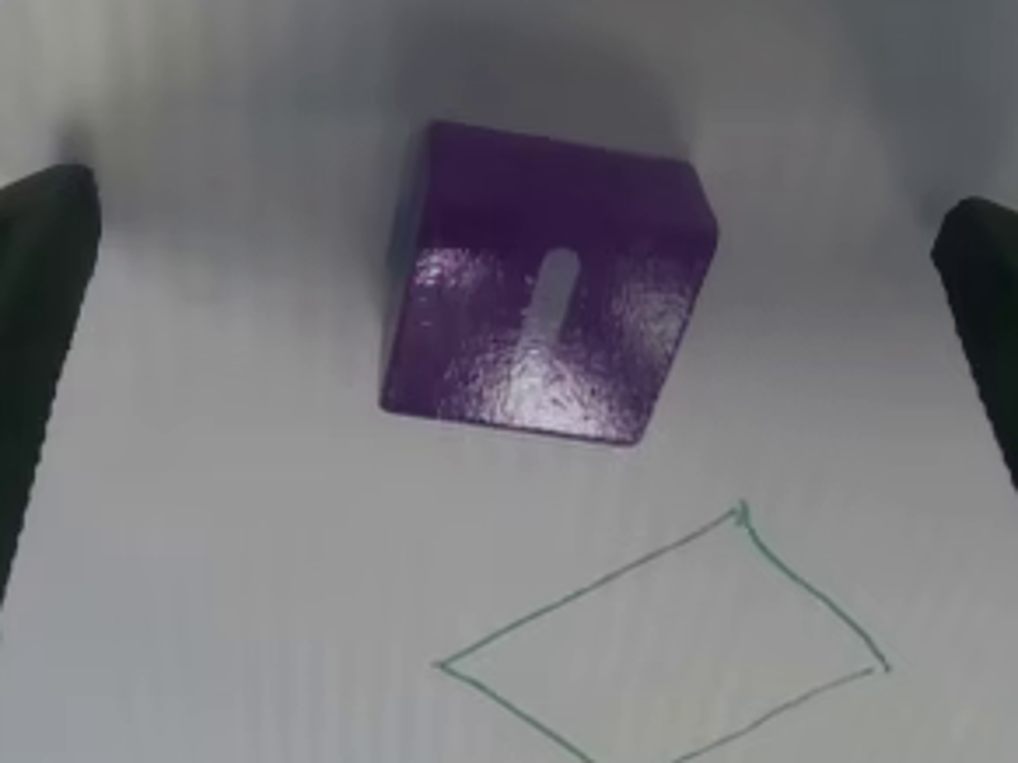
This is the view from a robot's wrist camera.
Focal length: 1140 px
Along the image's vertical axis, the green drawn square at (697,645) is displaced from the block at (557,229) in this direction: down.
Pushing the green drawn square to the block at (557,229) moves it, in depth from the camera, closer
